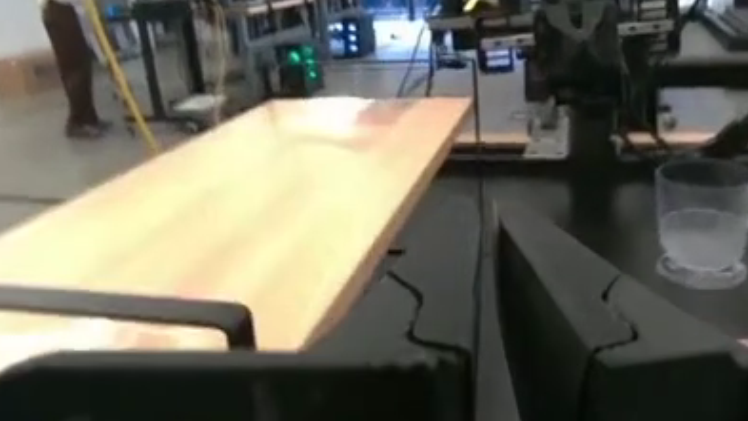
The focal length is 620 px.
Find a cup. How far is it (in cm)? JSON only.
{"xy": [710, 191], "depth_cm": 47.1}
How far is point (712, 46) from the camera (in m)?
1.170
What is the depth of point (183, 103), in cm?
480.8
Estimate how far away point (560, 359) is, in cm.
6.9
